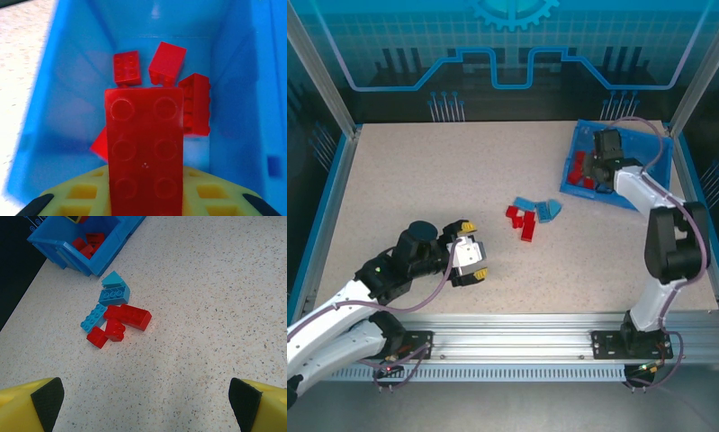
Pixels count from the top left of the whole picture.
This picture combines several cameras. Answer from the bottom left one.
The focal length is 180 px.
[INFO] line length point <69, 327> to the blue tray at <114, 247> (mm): 223
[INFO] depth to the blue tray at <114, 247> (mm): 433
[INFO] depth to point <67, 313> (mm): 435
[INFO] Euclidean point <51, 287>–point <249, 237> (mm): 522
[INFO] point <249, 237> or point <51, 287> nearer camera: point <249, 237>
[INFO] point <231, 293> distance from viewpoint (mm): 284
